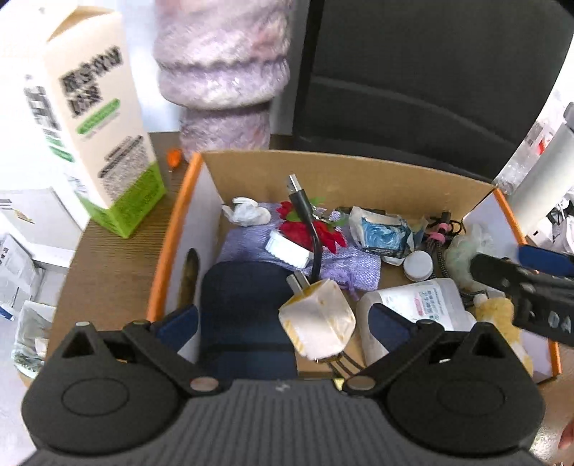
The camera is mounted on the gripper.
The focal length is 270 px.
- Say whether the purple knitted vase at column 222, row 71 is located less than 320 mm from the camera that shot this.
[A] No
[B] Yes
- B
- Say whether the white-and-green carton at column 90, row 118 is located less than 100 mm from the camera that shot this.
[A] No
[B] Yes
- A
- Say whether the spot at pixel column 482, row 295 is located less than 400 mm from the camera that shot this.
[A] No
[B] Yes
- B
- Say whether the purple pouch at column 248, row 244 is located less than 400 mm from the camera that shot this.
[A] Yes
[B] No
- A
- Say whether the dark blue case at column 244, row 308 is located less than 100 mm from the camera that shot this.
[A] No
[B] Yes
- A
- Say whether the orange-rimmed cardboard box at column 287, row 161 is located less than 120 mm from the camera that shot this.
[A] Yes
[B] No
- B
